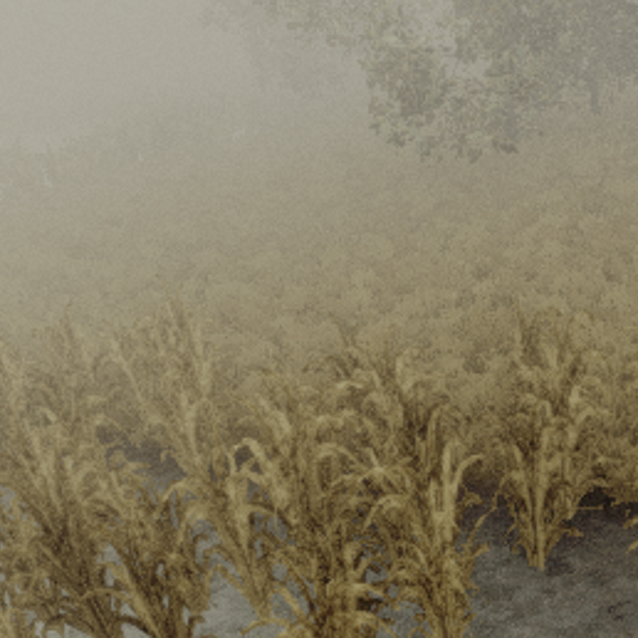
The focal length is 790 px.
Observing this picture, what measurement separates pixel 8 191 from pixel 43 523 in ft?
89.3

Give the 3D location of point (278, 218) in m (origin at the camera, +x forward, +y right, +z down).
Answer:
(20.79, -0.84, -2.29)

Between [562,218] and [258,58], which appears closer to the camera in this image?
[562,218]

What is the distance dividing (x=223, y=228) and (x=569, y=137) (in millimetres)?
10040

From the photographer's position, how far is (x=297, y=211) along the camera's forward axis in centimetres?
2105

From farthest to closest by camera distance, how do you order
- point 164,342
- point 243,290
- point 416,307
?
1. point 243,290
2. point 416,307
3. point 164,342

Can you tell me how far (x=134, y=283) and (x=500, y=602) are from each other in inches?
464

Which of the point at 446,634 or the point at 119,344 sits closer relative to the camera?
the point at 446,634

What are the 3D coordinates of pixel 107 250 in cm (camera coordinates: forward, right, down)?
(2002, -470, -136)

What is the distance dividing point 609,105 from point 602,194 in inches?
441

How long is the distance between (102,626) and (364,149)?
77.3ft

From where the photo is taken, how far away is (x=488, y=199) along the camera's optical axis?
62.5 feet

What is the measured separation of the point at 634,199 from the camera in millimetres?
16428

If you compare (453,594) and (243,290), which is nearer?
(453,594)

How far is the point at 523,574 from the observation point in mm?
6644

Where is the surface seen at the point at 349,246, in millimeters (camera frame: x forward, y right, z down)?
(16202, 714, -1320)

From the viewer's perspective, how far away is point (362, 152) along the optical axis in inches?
1032

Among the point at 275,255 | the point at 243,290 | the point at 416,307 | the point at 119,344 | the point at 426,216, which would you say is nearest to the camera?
the point at 119,344

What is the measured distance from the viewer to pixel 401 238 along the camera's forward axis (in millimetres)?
15861

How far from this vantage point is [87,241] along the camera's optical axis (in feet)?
71.9

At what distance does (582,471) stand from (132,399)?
6.62 meters

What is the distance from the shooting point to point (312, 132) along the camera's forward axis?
107ft

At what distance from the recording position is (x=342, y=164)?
84.7ft
